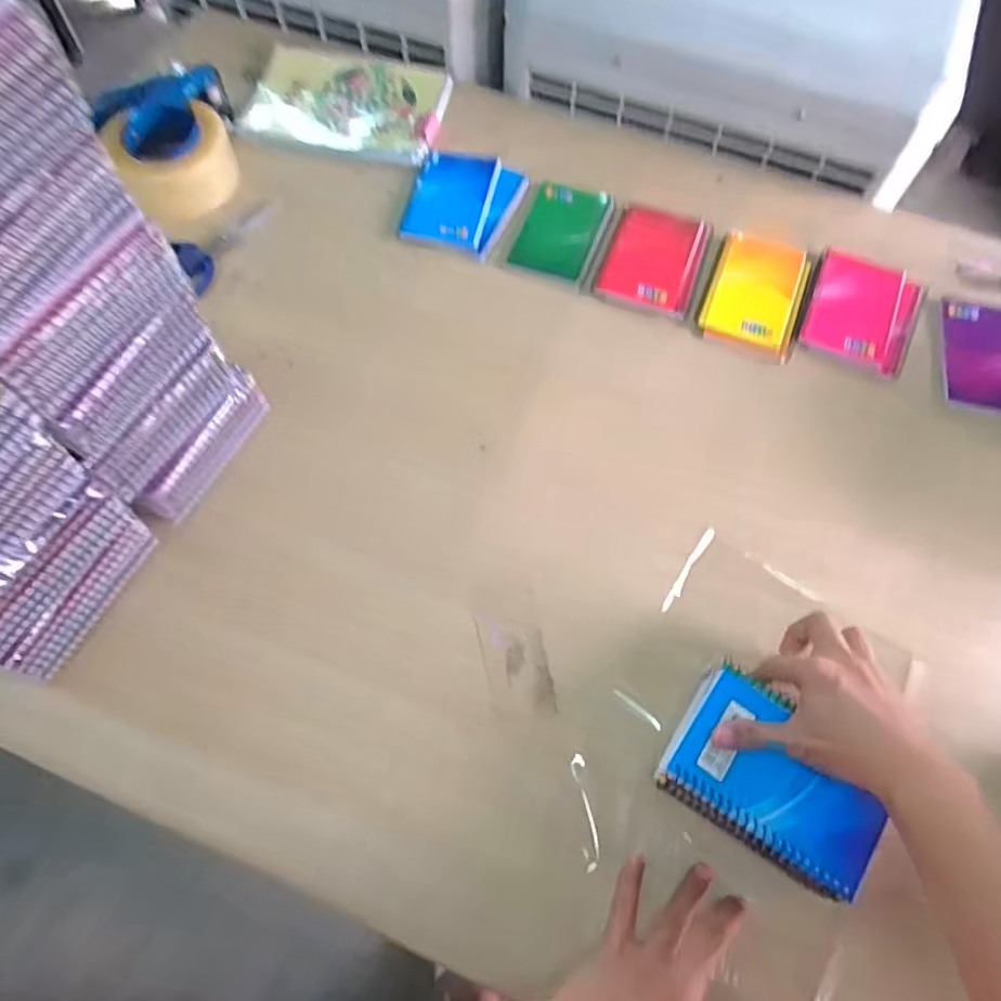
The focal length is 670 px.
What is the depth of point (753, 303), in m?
0.664
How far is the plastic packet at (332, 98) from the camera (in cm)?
78.9
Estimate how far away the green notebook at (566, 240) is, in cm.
71.1
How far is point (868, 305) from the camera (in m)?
0.657
